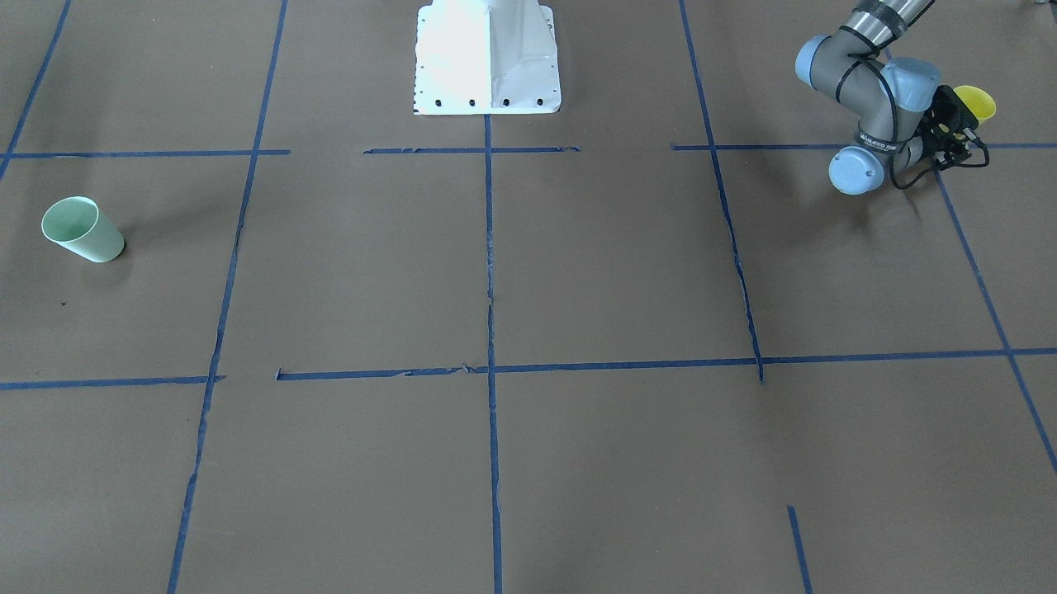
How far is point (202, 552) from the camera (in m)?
0.724
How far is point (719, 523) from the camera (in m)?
0.762
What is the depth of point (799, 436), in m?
0.813
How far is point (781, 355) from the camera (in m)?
0.864
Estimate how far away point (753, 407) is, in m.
0.834
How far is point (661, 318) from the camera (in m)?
0.881
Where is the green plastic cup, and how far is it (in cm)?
(76, 223), 85.0 cm
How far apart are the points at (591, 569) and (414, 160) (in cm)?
69.2
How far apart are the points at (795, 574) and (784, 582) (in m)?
0.020
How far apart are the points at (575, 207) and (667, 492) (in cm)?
47.1
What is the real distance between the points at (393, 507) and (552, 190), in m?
0.555
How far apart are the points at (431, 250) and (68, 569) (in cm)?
62.1
